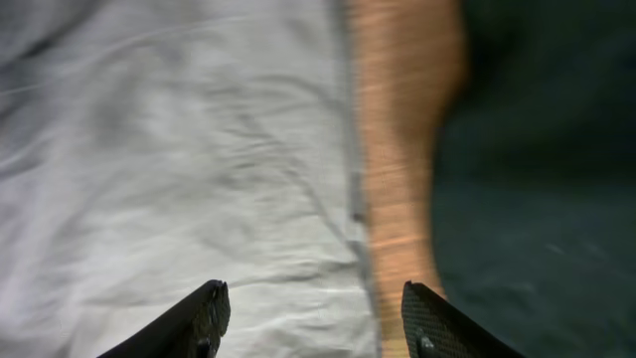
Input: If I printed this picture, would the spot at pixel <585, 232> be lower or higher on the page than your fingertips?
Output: higher
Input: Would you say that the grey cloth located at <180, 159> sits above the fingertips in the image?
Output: yes
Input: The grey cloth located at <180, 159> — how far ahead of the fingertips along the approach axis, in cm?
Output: ~8.4 centimeters
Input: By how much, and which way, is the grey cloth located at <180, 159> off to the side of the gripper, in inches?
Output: left: 2.8 inches
